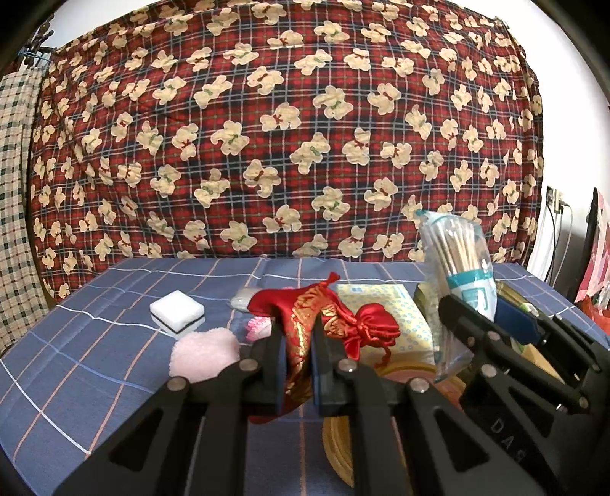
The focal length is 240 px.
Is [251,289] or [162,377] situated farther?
[251,289]

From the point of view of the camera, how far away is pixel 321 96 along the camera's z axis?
0.364 metres

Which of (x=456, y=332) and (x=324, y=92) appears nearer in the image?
(x=456, y=332)

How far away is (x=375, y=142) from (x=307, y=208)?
197 mm

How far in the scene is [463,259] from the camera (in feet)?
0.394

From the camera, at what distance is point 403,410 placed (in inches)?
2.42

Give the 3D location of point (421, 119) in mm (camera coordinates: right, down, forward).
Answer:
(270, -310, 391)

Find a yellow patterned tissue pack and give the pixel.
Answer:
[385, 301]

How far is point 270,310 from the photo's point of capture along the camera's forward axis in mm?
105

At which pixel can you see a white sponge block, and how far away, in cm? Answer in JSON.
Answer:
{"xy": [176, 309], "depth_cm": 26.1}

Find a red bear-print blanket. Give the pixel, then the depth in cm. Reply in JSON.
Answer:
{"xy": [286, 133], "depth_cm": 39.1}

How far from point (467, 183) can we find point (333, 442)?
2.011 ft

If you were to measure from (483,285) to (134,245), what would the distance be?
669 millimetres

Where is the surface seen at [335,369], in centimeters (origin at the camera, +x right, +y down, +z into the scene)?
(1.3, 3.9, 7.7)

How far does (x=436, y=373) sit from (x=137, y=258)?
63.1 centimetres

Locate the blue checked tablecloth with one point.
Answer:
(95, 366)

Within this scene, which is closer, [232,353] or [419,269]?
[232,353]

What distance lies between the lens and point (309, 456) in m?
0.129

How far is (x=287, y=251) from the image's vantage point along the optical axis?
0.502 meters

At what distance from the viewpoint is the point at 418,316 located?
0.215 m

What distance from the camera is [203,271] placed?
1.438ft
